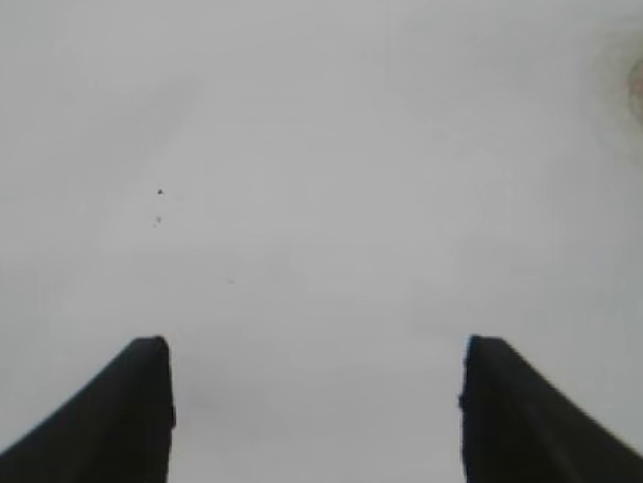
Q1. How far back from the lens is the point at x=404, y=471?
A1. 34.2 cm

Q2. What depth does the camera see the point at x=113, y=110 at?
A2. 47.3 cm

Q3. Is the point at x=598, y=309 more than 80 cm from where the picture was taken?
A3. no

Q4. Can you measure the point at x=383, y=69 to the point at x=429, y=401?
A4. 22.5 cm

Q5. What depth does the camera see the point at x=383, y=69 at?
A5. 48.6 cm

